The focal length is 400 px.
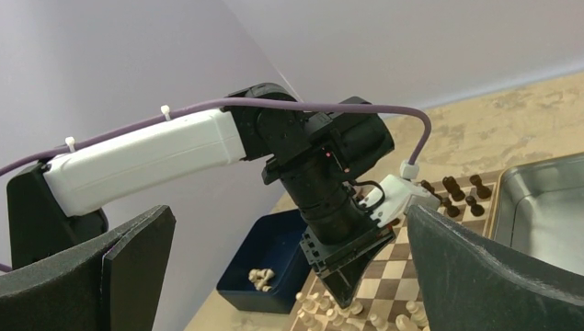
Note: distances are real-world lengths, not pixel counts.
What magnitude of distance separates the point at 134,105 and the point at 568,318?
2.861ft

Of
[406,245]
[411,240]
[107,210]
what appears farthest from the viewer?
[107,210]

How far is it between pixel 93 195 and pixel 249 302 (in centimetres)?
38.6

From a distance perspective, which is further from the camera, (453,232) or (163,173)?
(163,173)

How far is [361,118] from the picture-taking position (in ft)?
1.307

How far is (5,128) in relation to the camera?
2.312ft

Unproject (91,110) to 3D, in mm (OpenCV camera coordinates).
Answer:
(-396, -108, 788)

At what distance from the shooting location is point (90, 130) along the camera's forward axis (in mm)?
784

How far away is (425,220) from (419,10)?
0.684 metres

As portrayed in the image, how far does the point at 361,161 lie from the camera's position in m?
0.401

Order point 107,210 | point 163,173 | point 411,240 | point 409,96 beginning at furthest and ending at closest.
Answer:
1. point 409,96
2. point 107,210
3. point 163,173
4. point 411,240

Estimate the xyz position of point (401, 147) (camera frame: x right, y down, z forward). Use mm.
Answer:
(213, -35, 781)

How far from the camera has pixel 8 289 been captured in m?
0.072

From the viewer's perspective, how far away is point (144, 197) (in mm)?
827

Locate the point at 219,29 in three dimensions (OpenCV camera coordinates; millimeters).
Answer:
(-176, -328, 971)

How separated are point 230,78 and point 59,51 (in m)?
0.363

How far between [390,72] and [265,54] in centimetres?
34.5

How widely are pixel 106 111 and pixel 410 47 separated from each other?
619 millimetres

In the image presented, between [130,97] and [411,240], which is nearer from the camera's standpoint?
[411,240]

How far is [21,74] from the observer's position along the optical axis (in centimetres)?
72.7

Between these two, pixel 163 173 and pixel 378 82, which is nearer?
pixel 163 173

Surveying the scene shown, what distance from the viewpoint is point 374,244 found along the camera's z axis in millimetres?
433

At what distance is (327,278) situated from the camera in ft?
1.479
